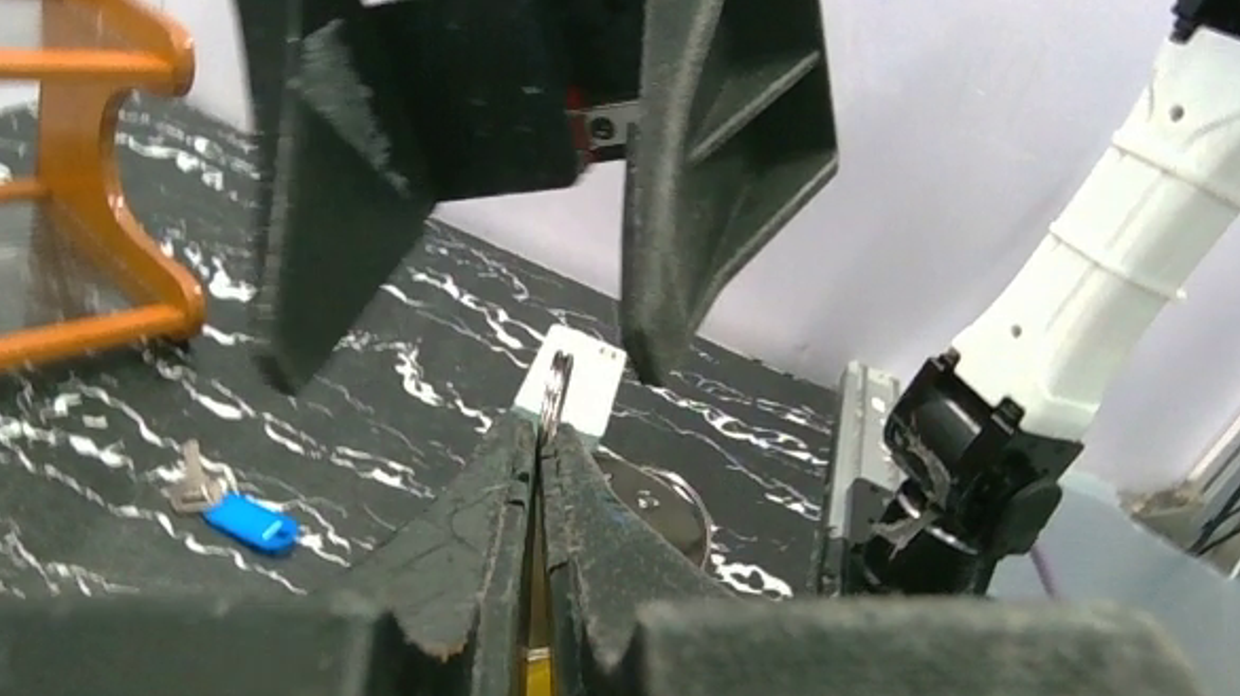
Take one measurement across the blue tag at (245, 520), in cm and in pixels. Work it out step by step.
Actual span ≈ 4.2 cm
Edge pixels: (217, 506), (294, 545)
Apparent span = √((294 - 217)² + (545 - 506)²) = 86 px
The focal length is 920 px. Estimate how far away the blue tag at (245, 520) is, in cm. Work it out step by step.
Distance from the camera = focal length × actual span / apparent span = 920 × 4.2 / 86 = 44.9 cm
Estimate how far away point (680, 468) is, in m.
0.596
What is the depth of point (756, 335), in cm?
82.3
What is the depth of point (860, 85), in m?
0.711
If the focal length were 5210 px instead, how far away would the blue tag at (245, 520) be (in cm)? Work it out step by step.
Distance from the camera = focal length × actual span / apparent span = 5210 × 4.2 / 86 = 254.4 cm
